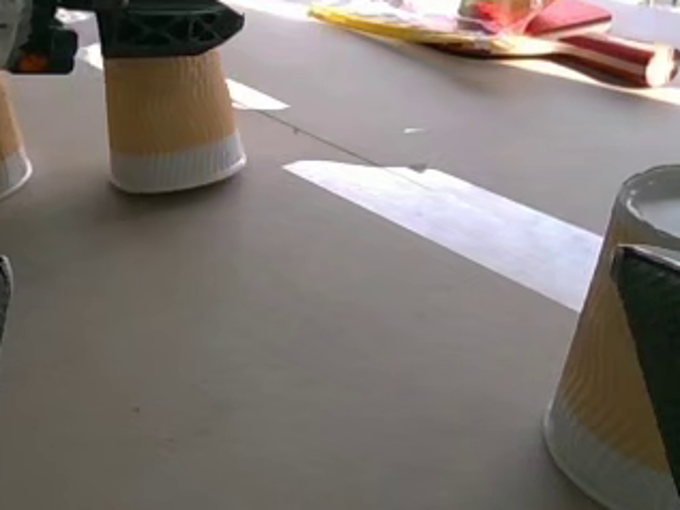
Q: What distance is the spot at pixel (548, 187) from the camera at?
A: ~43.1 cm
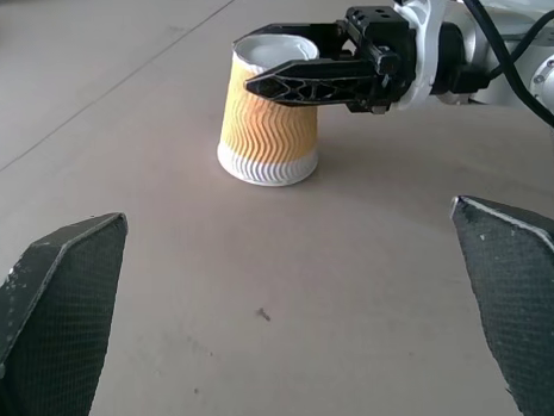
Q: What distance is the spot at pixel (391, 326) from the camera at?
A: ~25.9 cm
